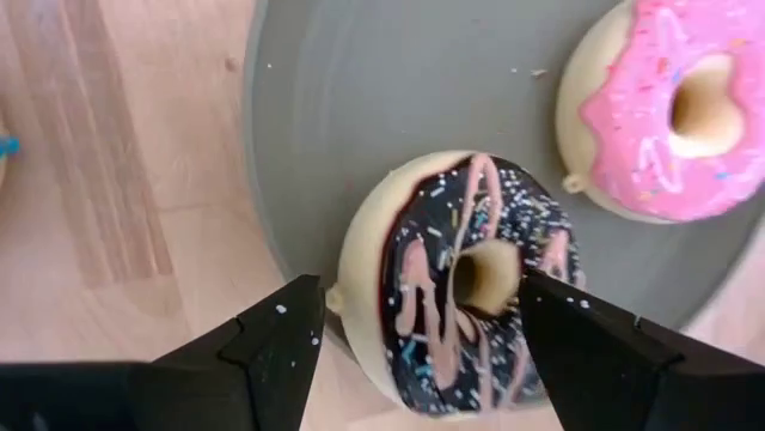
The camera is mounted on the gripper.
from the fingertips, is the grey plate at pixel column 395, row 83 under 20 cm away
yes
from the fingertips, is the pink donut at pixel column 669, row 108 under 20 cm away
yes
from the fingertips, is the chocolate sprinkled donut at pixel column 465, row 281 under 5 cm away
yes
